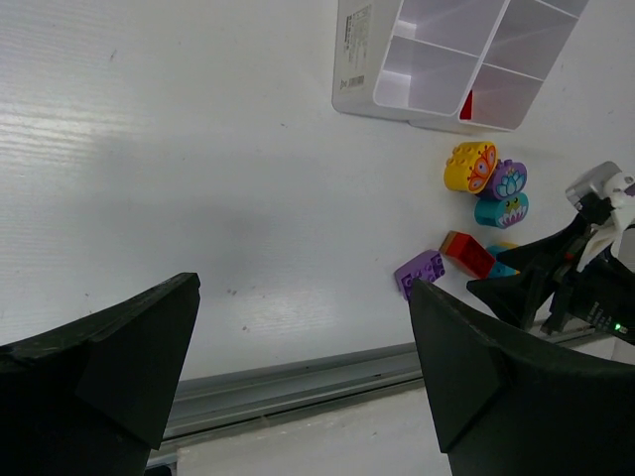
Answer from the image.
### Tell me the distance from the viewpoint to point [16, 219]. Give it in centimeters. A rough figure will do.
27 centimetres

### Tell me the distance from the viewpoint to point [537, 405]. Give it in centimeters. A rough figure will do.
6 centimetres

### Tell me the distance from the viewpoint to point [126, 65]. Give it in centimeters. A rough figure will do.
29 centimetres

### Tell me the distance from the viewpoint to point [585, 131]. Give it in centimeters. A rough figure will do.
58 centimetres

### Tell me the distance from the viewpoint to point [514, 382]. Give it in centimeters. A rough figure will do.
7 centimetres

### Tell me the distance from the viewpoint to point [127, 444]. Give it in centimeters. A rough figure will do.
10 centimetres

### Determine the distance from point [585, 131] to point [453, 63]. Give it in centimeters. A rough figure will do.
36 centimetres

